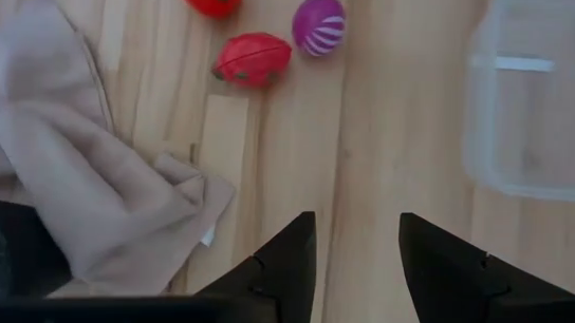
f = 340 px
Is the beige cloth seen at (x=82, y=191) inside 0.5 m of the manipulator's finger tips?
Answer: yes
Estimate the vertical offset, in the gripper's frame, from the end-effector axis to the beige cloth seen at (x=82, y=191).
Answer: down: 0.053 m
